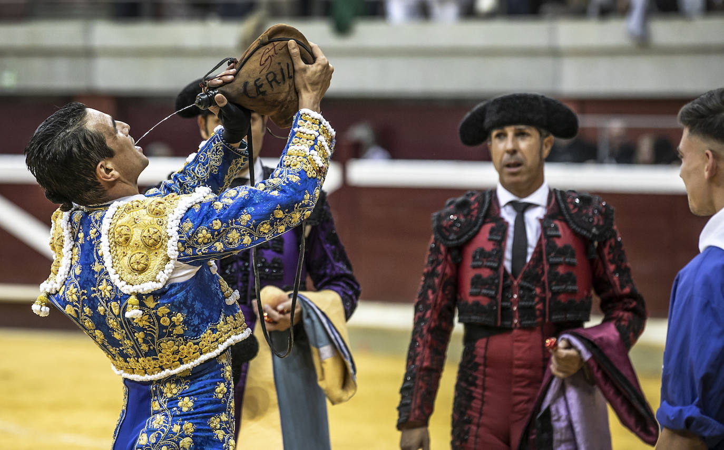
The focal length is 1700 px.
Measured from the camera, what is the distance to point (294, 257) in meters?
5.60

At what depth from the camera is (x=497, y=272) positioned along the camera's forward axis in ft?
18.1

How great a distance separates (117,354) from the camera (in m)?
3.97

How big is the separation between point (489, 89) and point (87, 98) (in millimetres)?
6391

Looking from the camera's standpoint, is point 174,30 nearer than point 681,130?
No

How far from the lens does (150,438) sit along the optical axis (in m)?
3.77

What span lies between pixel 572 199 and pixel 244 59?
2.02 meters

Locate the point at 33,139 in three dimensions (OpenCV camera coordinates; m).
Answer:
(-0.73, -0.19, 3.77)

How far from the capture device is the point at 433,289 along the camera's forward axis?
5.65 meters

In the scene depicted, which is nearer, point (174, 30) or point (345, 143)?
point (345, 143)

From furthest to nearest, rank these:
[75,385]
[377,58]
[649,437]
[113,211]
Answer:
1. [377,58]
2. [75,385]
3. [649,437]
4. [113,211]

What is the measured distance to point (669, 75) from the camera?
20906 millimetres

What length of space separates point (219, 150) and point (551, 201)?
1.67 meters

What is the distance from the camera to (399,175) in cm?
1641

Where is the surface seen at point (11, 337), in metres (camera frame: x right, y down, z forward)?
(-3.41, 1.10, 16.55)

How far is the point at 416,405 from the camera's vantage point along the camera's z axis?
5.48 meters

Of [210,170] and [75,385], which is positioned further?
[75,385]

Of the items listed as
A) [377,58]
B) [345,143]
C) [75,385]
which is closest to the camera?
[75,385]

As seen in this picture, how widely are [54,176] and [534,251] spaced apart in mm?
2200

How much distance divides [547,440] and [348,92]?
18746 mm

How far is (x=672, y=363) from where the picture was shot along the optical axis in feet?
11.7

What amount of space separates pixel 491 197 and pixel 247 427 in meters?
1.21

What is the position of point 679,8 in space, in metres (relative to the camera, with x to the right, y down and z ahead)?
(3.86, -2.63, 20.67)
